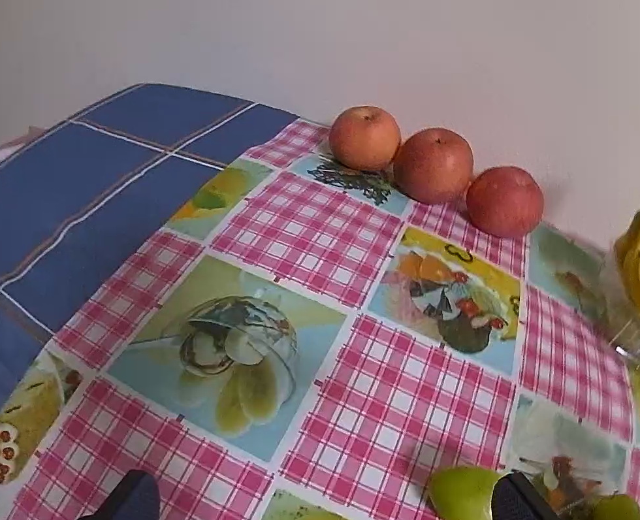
Give me the depth of the spot at 303,285.
(a) 406 millimeters
(b) 281 millimeters
b
Let me know the depth of the spot at 624,340.
(a) 563 millimeters
(b) 284 millimeters
b
So how far away from us is the spot at 618,183 in this picture?
(a) 357 millimeters
(b) 596 millimeters
a
What distance is the spot at 277,145 from the camera at?
(a) 424 millimeters
(b) 887 millimeters
a
Compute the norm of the vector from the spot at 303,285 to the spot at 613,379.
(a) 138 millimeters
(b) 275 millimeters
b
The spot at 613,379 or the spot at 543,244, farther from camera?
(a) the spot at 543,244
(b) the spot at 613,379
a
